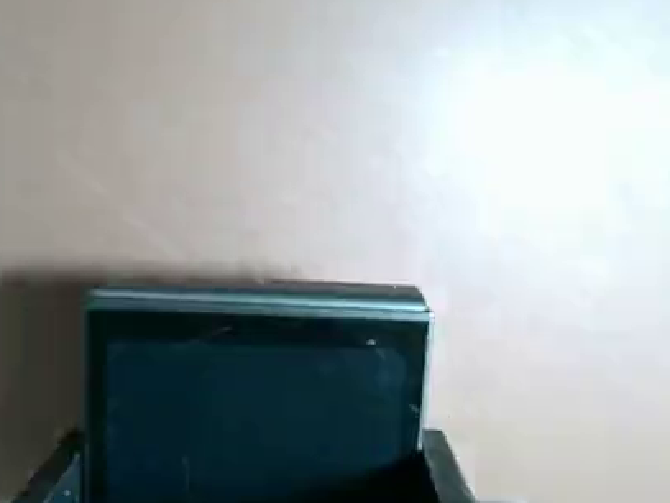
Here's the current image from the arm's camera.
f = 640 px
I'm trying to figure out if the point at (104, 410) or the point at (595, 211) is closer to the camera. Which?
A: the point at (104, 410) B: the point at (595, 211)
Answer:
A
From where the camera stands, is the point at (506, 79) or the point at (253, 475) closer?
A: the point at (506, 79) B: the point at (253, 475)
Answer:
B
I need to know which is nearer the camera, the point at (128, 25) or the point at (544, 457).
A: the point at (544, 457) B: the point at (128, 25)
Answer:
B
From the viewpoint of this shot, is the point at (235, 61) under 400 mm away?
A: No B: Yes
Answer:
B
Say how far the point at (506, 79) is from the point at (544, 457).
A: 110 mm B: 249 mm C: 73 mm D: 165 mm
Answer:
A
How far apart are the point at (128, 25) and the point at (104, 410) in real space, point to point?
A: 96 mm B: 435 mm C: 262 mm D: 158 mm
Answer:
A
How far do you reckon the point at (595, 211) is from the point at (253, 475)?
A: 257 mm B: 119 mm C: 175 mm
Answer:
B
